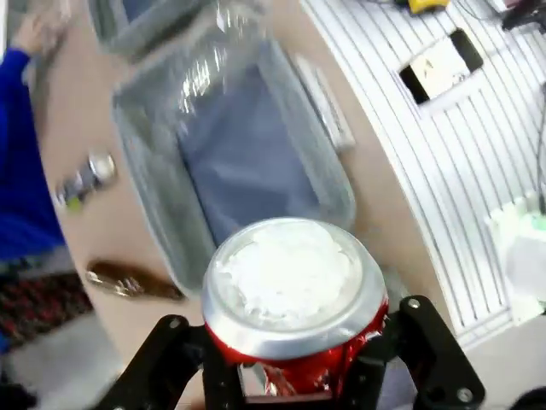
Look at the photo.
[request] What depth does the camera see the spot at column 192, row 101 at in m? Tell me briefly.
[reply] Around 0.38 metres.
[request] How far into the scene is the red can at column 294, row 286, counting from the camera in m? Tell me briefly.
[reply] Somewhere near 0.10 metres.
[request] What distance separates the spot at column 95, row 360 from the camera in m? Tell me briefly.
[reply] 1.33 metres, roughly.
[request] need distance the spot at column 159, row 143 to the spot at column 363, row 25
In m, please. Tell me briefly.
[reply] Best guess: 0.43 metres.
[request] Tell me the distance from the viewpoint to the spot at column 177, row 323. In m, please. Answer in a sentence.
[reply] The camera is 0.11 metres from the spot at column 177, row 323.
